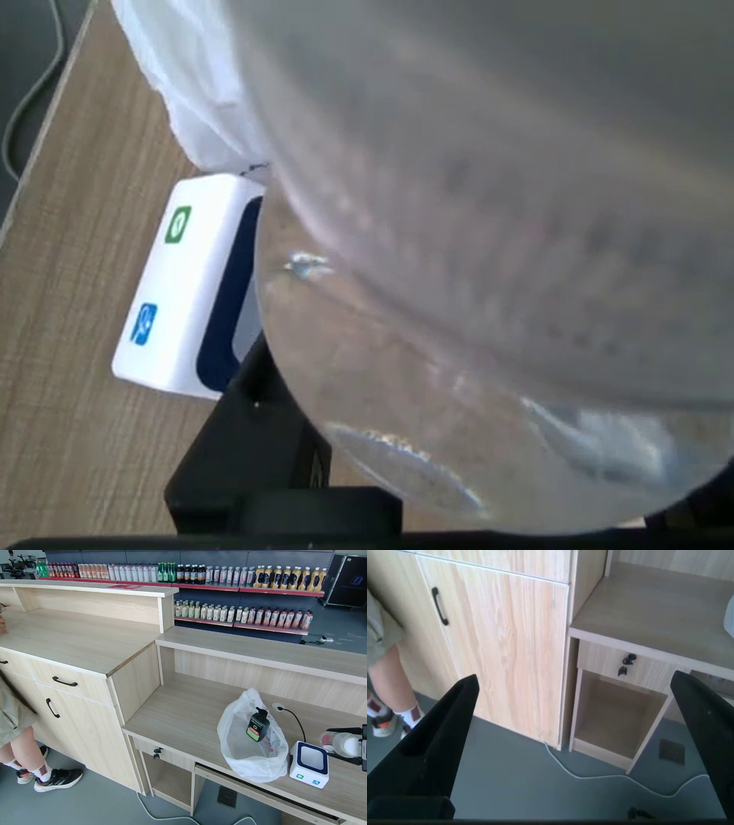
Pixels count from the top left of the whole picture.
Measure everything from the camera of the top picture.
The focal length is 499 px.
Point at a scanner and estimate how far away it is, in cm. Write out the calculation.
Pixel: (185, 298)
Opposite edges: (169, 390), (244, 179)
Size in pixels = sqrt((244 - 169)^2 + (390 - 179)^2) = 224 px
Physical size: about 10.6 cm
Depth = focal length * physical size / size in pixels = 499 * 10.6 / 224 = 23.6 cm
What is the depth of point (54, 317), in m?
0.229
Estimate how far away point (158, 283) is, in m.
0.247
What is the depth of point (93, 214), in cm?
24.2
